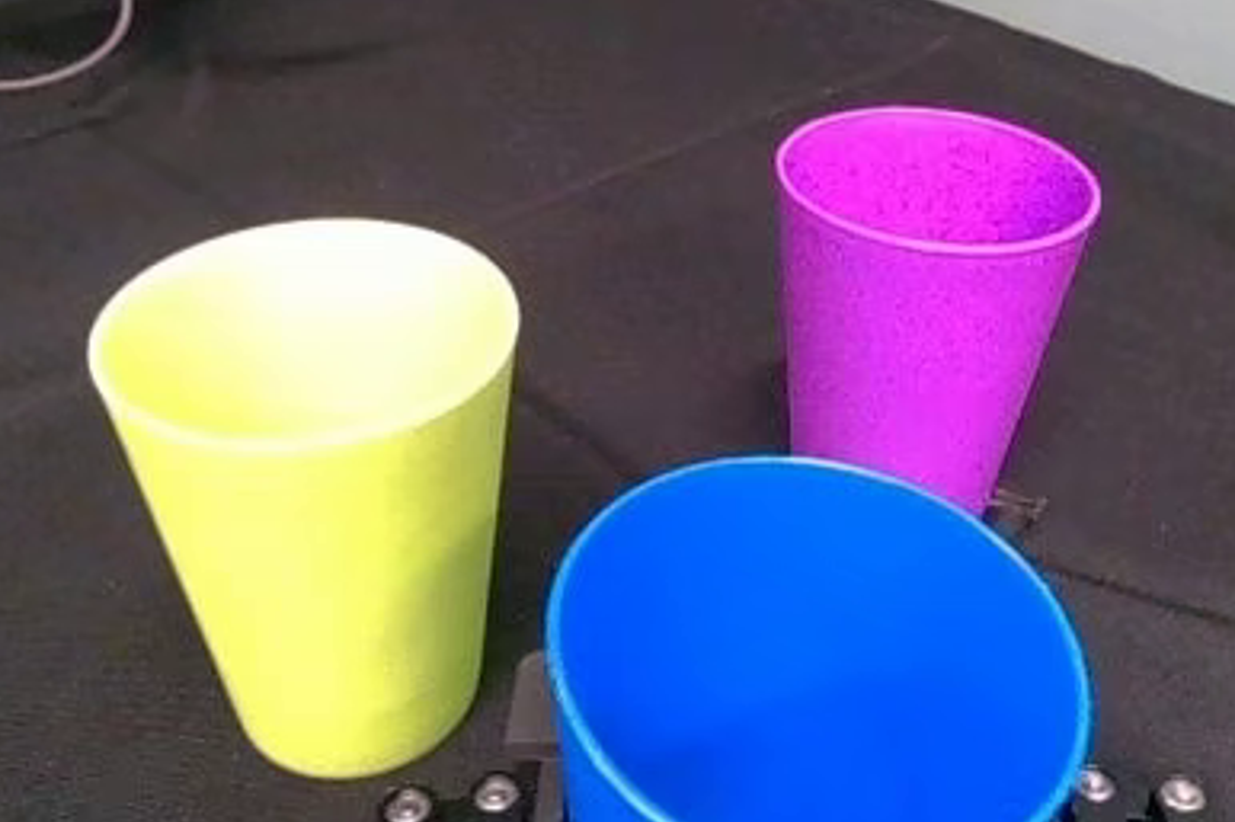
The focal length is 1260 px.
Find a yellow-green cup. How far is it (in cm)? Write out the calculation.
Pixel: (302, 379)
Endpoints: (258, 229), (464, 711)
Size in pixels = √((464 − 258)² + (711 − 229)²) = 524 px
True size ≈ 9.1 cm
Distance = focal length × true size / size in pixels = 1260 × 9.1 / 524 = 21.9 cm
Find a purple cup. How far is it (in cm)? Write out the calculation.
Pixel: (935, 385)
Endpoints: (781, 248), (1048, 336)
Size in pixels = √((1048 − 781)² + (336 − 248)²) = 281 px
True size ≈ 5.5 cm
Distance = focal length × true size / size in pixels = 1260 × 5.5 / 281 = 24.7 cm
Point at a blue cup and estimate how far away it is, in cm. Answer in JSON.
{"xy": [823, 689], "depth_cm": 17.8}
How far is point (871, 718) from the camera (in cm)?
17.6
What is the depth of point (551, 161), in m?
0.429
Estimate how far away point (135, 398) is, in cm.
18.6
